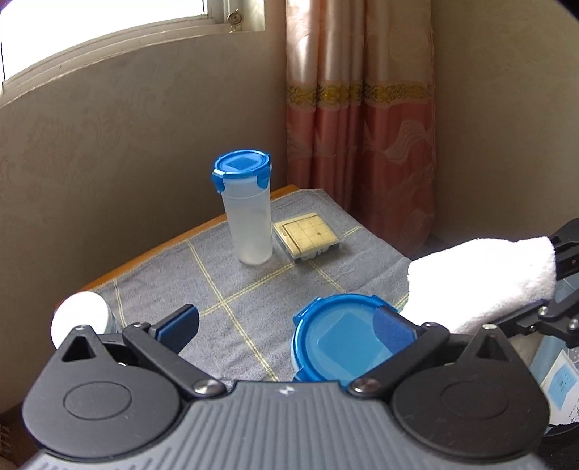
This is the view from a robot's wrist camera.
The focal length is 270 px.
real distance point column 397, row 351 to point column 96, row 255:
71.1 centimetres
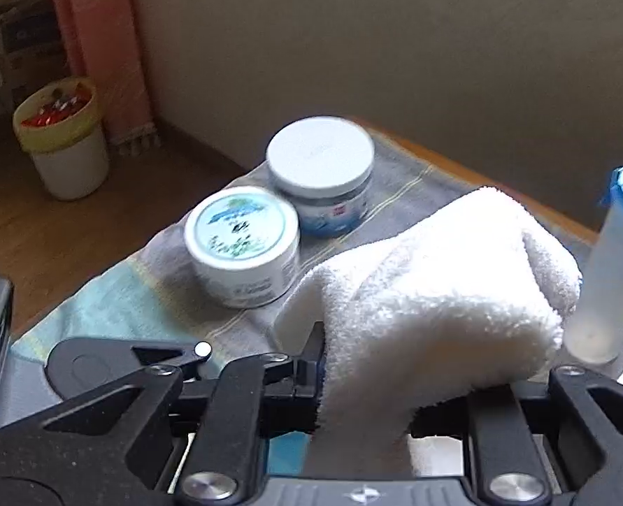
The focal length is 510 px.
real distance point column 381, row 339 to point column 321, row 146:
41.6 centimetres
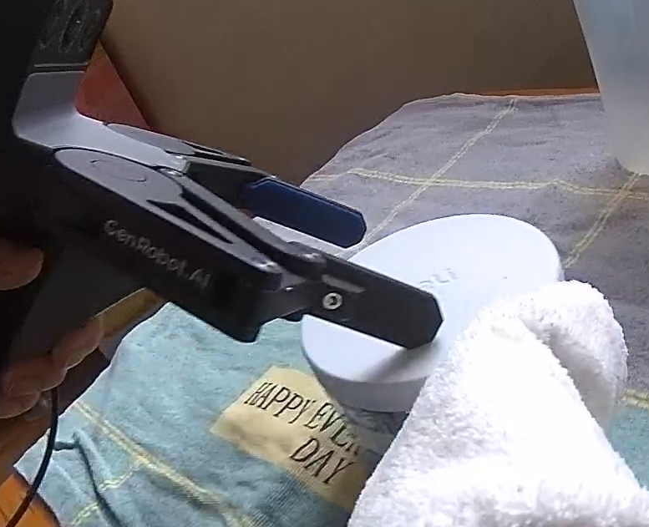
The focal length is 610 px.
real distance point column 121, row 111 to point column 562, row 235:
124.4 centimetres
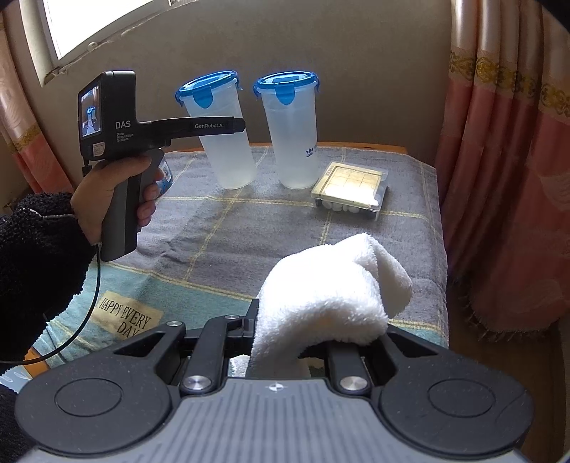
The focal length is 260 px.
real distance point column 114, row 215 to point column 284, row 319:
22.9 centimetres
